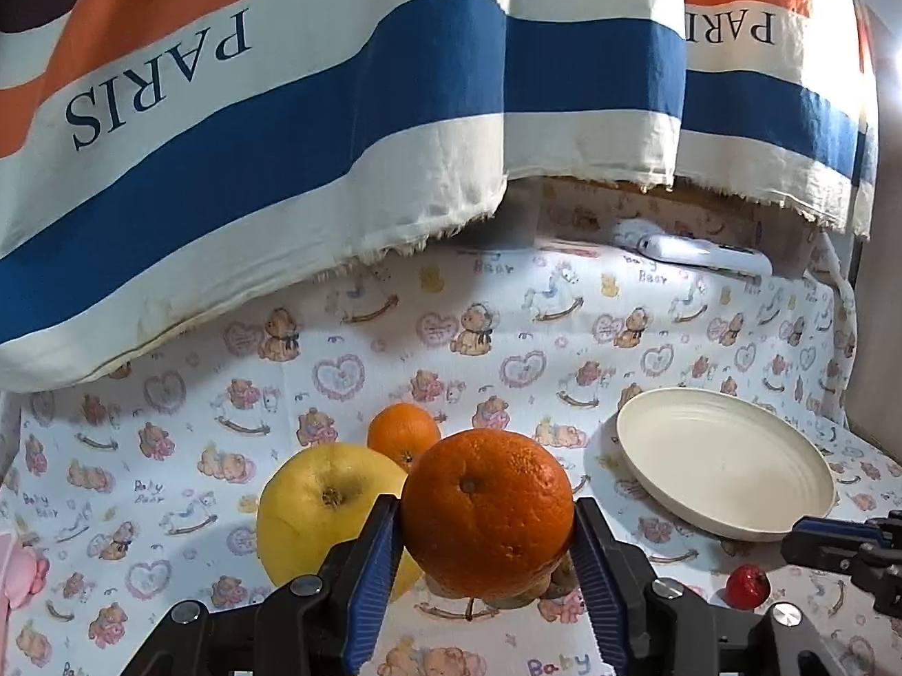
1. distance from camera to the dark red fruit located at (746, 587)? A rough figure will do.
Seen from the camera, the dark red fruit located at (746, 587) lies at a depth of 184 millimeters.
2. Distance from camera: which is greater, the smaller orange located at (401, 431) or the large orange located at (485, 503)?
In terms of distance to the camera, between the smaller orange located at (401, 431) and the large orange located at (485, 503) the larger belongs to the smaller orange.
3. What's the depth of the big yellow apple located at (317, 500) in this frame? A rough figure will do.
The depth at the big yellow apple located at (317, 500) is 171 millimeters.
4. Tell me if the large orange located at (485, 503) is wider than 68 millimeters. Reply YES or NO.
NO
